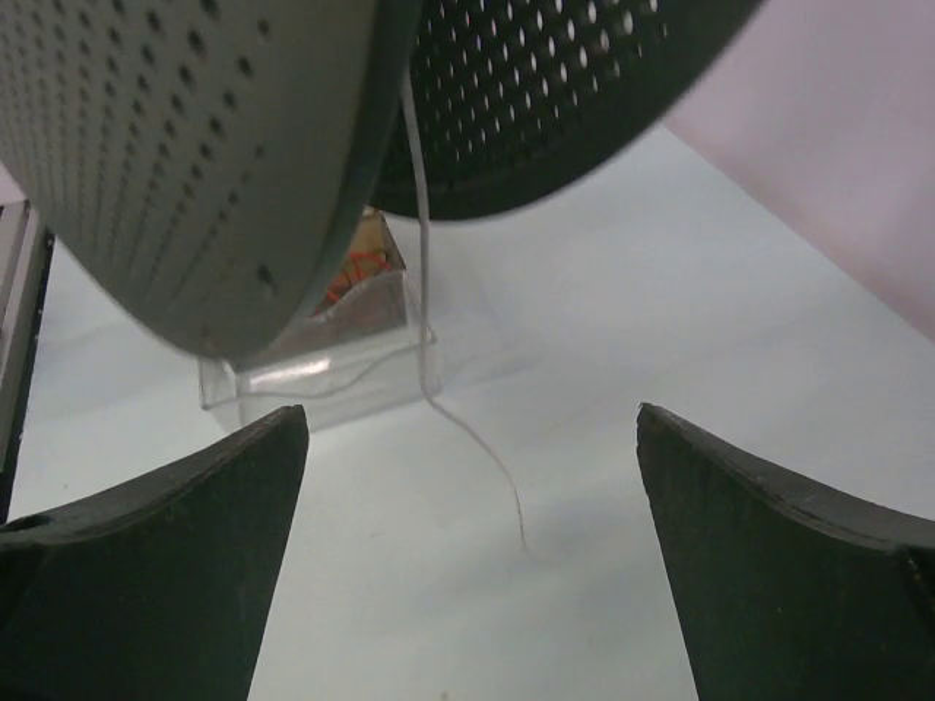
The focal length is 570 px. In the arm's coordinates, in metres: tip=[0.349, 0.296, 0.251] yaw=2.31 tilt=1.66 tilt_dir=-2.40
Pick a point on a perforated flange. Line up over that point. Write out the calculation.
Perforated flange: at (533, 88)
Spot straight below the gripper: (479, 675)
Offset right in the image ≈ 0.013 m
Offset up in the image ≈ 0.010 m
Image right, in the arm's axes = (cos(yaw), sin(yaw)) = (cos(2.31), sin(2.31)) = (-0.674, 0.739)
Image up, in the arm's axes = (-sin(yaw), cos(yaw)) = (-0.739, -0.674)
Move = offset right * image right + offset up * image up = 0.013 * (-0.674, 0.739) + 0.010 * (-0.739, -0.674) = (-0.016, 0.003) m
Target = tip + move = (0.349, 0.296) + (-0.016, 0.003) = (0.333, 0.299) m
Length of the move = sqrt((-0.016)^2 + 0.003^2) = 0.016 m
Lined up before moving (within 0.02 m)? 0.016 < 0.02, so yes
